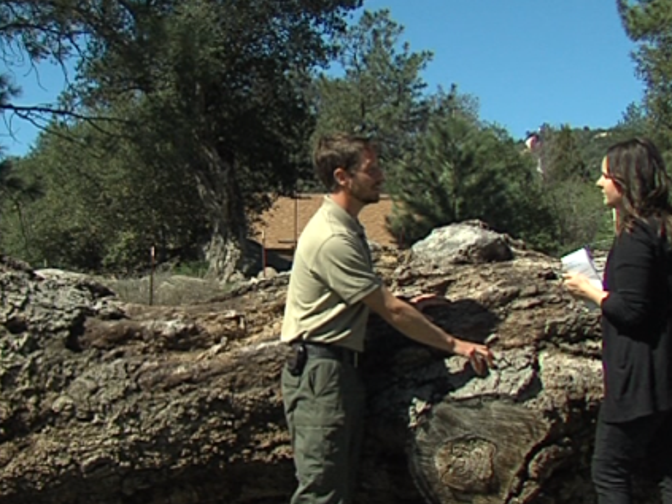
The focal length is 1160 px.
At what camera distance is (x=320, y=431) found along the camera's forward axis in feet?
15.6

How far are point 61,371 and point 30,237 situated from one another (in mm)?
32459

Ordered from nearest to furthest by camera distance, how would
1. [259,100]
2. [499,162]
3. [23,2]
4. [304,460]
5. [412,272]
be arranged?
[304,460], [412,272], [23,2], [259,100], [499,162]

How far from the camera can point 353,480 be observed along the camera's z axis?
499 centimetres

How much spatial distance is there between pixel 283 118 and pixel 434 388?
24.8m

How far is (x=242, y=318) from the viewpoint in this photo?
18.2 feet

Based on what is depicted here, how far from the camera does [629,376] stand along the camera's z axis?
465 centimetres

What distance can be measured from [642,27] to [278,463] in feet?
111

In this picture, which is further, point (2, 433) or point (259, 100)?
point (259, 100)

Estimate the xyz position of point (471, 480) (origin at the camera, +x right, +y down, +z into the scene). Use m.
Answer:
(0.59, 1.00, 5.09)

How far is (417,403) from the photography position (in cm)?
521

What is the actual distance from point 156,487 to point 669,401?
7.66 feet

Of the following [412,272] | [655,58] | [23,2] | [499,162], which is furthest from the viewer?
[655,58]

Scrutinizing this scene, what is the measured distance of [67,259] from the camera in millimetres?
36316

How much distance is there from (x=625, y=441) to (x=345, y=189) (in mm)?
1538

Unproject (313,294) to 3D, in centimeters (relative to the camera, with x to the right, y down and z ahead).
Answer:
(-9, 18, 484)

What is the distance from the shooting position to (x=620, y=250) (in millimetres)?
4655

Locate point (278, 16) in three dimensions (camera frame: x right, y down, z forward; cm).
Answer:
(-150, -610, 3036)

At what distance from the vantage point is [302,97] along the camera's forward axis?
3088cm

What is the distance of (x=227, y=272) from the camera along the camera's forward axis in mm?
26693

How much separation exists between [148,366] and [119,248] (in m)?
29.0

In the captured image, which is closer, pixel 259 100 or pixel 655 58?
pixel 259 100
